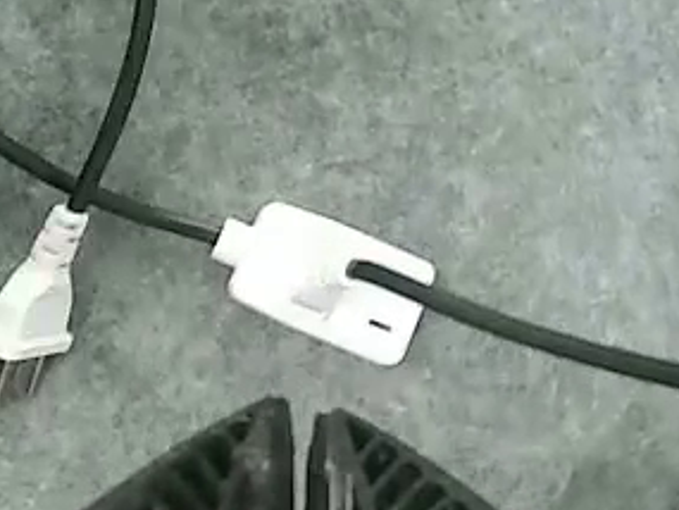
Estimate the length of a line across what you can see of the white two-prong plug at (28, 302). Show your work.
Physical size: about 1.9 cm
Opposite edges: (3, 286), (67, 328)
Size in pixels = sqrt((67 - 3)^2 + (328 - 286)^2) = 77 px
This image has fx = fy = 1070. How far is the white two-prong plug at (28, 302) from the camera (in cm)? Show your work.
Distance = focal length * physical size / size in pixels = 1070 * 1.9 / 77 = 26.4 cm
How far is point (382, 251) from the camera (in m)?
0.285
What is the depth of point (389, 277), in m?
0.230
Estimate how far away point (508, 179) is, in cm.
31.3
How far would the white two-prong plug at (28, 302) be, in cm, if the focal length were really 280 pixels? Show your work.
Distance = focal length * physical size / size in pixels = 280 * 1.9 / 77 = 6.9 cm
